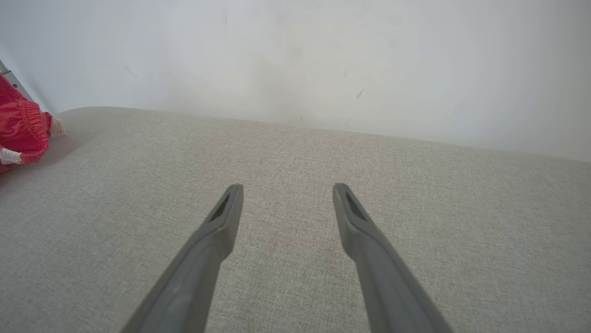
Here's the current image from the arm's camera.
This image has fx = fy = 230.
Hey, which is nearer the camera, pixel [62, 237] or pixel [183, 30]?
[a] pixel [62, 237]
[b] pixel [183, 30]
[a]
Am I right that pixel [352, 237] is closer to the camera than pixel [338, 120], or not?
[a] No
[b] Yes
[b]
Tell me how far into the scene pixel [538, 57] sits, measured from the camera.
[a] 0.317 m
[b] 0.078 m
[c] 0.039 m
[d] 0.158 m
[a]
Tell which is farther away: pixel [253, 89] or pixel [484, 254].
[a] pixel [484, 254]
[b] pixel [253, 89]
[b]
